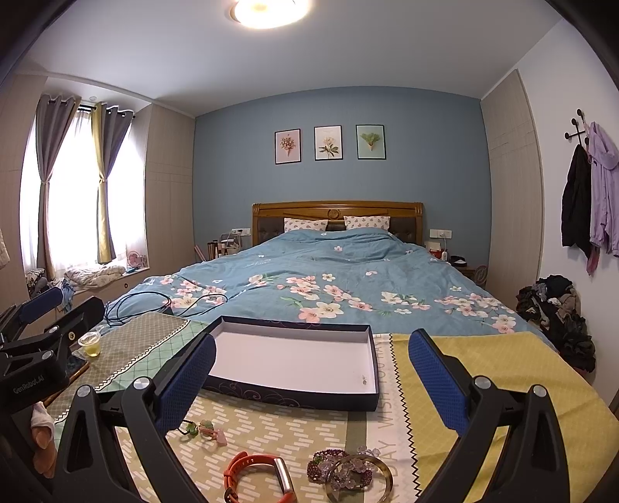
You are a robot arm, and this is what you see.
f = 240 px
| pixel (339, 372) z distance from camera | 0.33 meters. |
| depth at pixel (271, 107) | 2.31 meters. |
| pixel (341, 320)-pixel (290, 230) closer to camera | Pixel (341, 320). |
| pixel (364, 210) camera distance | 2.25 meters. |
| camera-to-pixel (320, 93) distance | 2.15 meters. |
| estimated 3D distance, pixel (339, 372) to pixel (290, 230) | 2.06 meters. |
